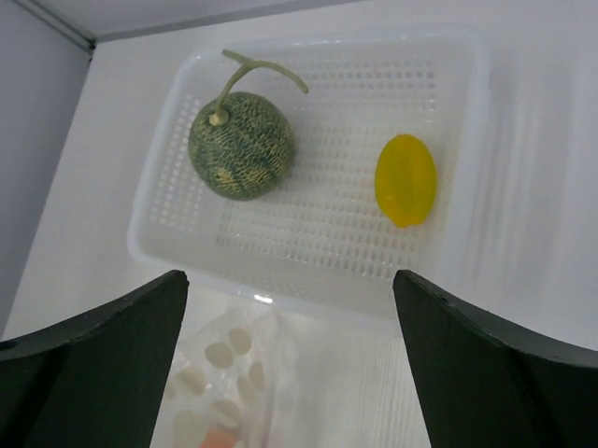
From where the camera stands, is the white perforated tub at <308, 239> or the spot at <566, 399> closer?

the spot at <566, 399>

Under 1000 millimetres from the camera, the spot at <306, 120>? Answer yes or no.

yes

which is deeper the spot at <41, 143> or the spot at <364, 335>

the spot at <41, 143>

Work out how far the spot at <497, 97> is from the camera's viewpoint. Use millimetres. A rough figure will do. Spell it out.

three hundred seventy-eight millimetres

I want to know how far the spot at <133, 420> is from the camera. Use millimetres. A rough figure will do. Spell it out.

ninety-nine millimetres

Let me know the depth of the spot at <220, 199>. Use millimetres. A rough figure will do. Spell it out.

four hundred ninety-two millimetres

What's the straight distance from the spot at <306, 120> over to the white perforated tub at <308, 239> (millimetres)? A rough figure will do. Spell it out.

one hundred fifty-three millimetres

